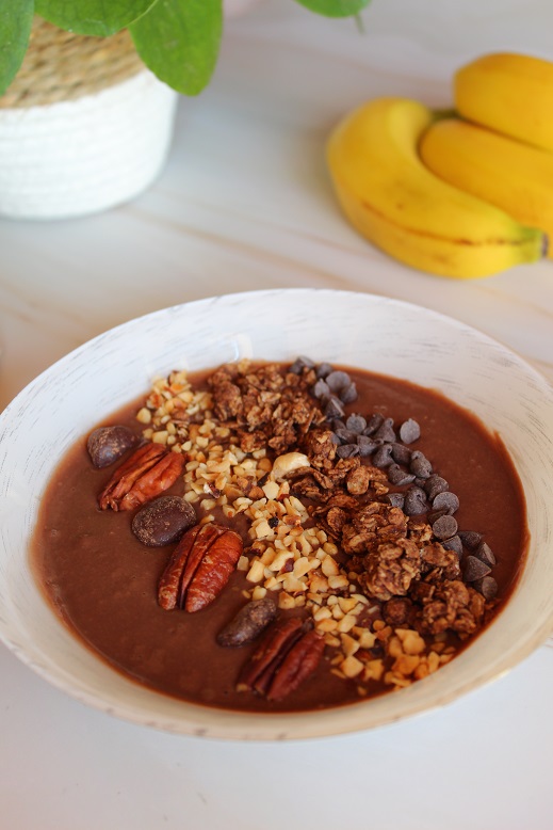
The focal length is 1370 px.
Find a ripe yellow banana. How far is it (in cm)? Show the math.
Position in the image: (417, 198)
Endpoints: (336, 128), (504, 269)
Span in the image = sqrt((504 - 336)**2 + (269 - 128)**2) = 219 px
Physical span ~ 12.5 cm
Distance = focal length * physical span / span in the image = 1370 * 12.5 / 219 = 78.2 cm
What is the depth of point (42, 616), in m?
0.574
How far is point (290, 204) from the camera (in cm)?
84.9
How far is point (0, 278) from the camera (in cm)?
80.0
